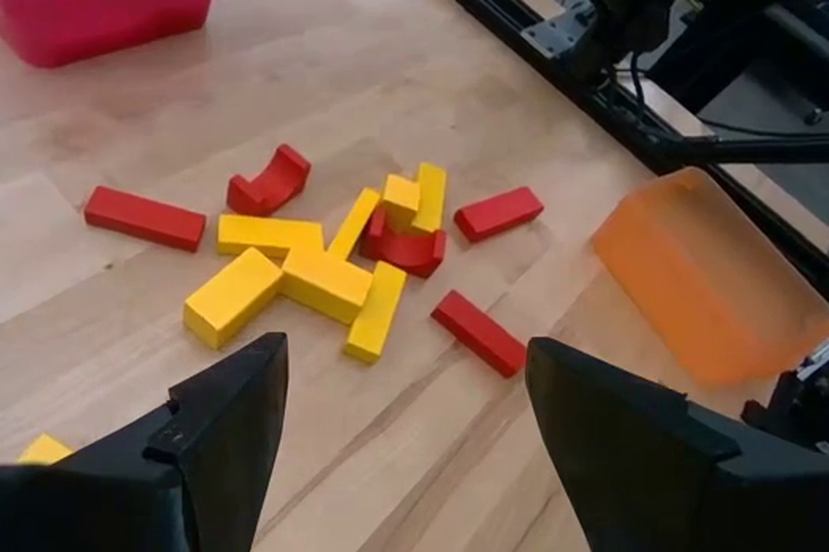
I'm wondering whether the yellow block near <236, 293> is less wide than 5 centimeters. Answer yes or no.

Yes.

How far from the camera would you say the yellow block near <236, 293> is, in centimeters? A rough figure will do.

32 centimeters.

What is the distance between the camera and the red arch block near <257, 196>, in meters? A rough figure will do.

0.38 meters.

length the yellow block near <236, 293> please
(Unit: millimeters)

65 millimeters.

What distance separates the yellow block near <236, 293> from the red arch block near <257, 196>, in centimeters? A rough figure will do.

9 centimeters.

